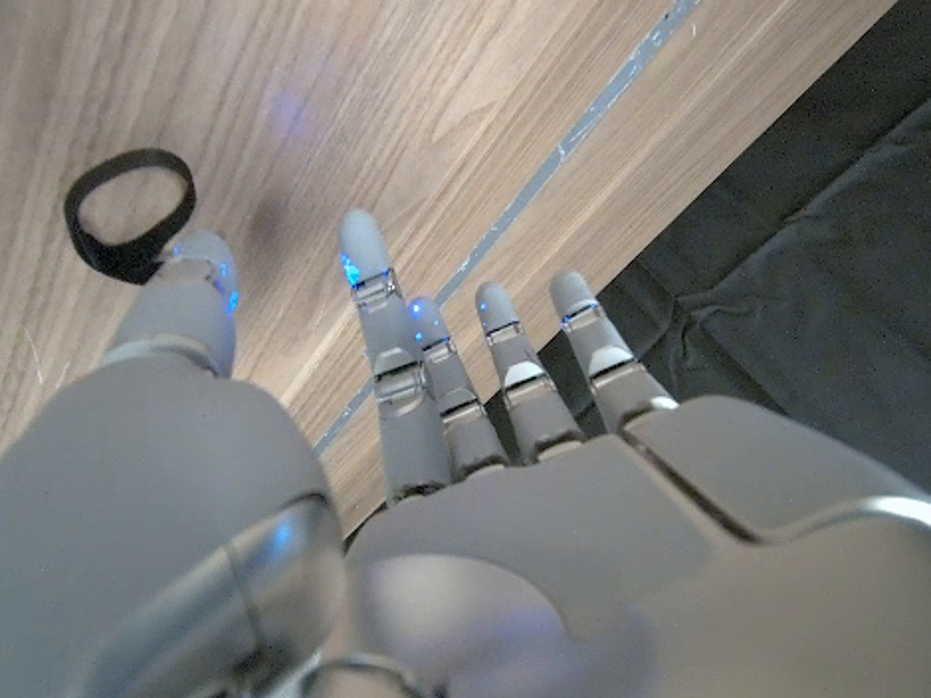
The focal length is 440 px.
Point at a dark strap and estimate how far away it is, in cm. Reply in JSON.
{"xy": [125, 260], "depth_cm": 18.2}
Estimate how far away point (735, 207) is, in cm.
47.8
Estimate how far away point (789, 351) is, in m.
0.446
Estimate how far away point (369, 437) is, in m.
0.465
